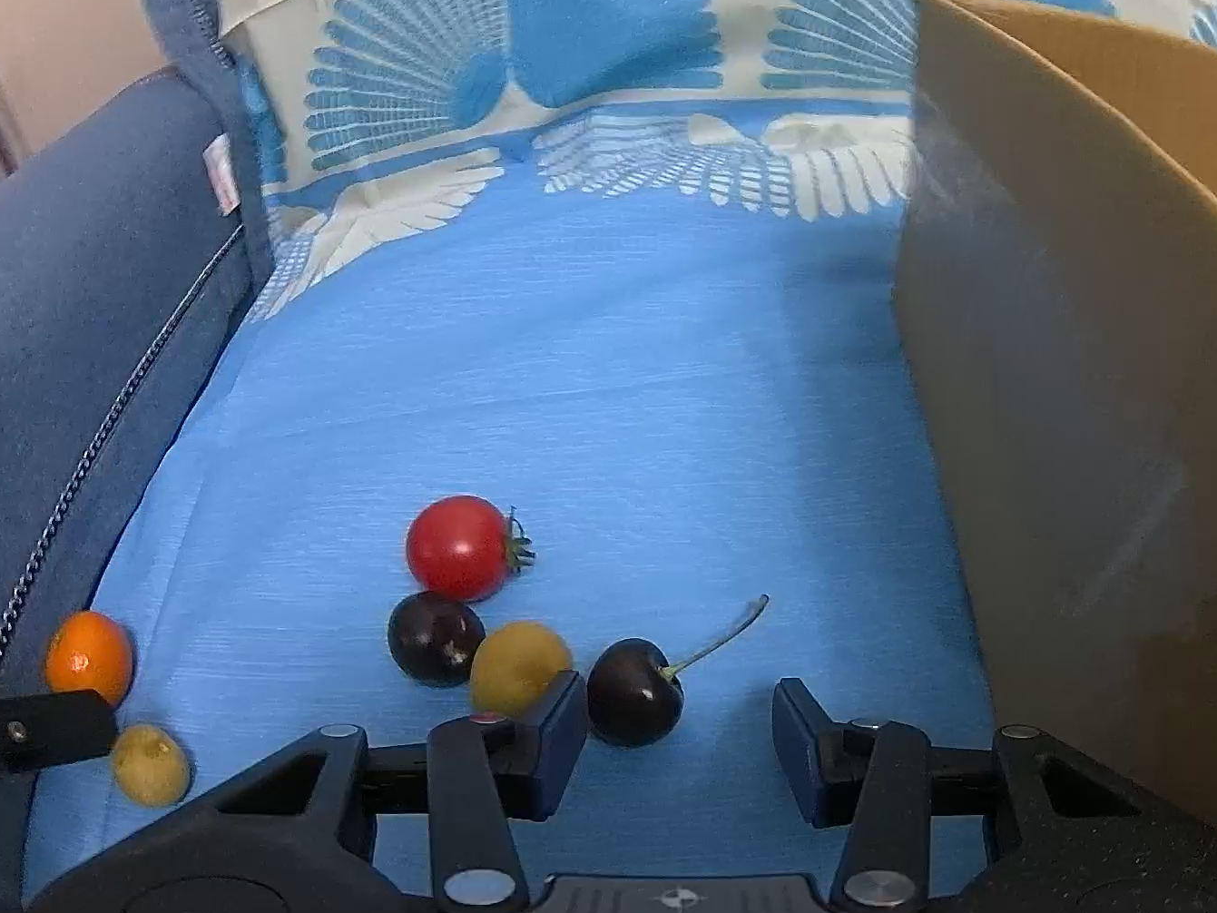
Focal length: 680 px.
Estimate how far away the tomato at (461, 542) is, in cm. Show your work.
True size ≈ 3.2 cm
Edges: (432, 503), (498, 591)
Apparent size = sqrt((498 - 432)^2 + (591 - 503)^2) = 110 px
Depth = focal length * true size / apparent size = 680 * 3.2 / 110 = 19.8 cm
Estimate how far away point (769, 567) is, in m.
0.20
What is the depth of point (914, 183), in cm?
20.7
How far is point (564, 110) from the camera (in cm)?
36.7
